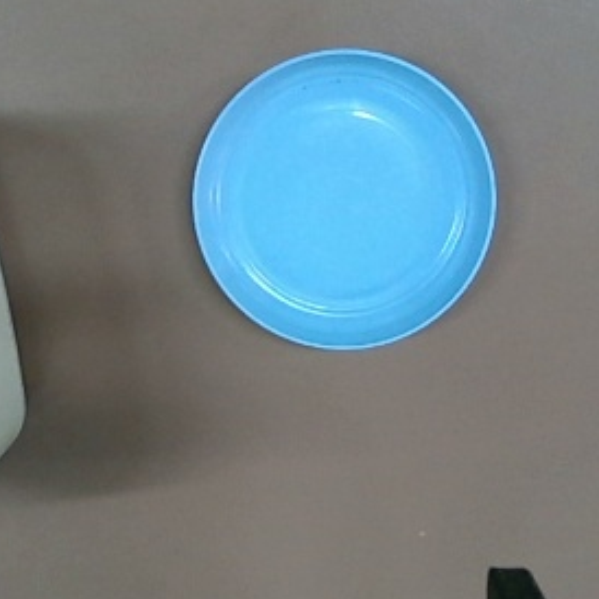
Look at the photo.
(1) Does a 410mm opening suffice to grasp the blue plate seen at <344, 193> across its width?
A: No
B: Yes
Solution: B: Yes
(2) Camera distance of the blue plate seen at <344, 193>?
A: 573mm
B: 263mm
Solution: A: 573mm
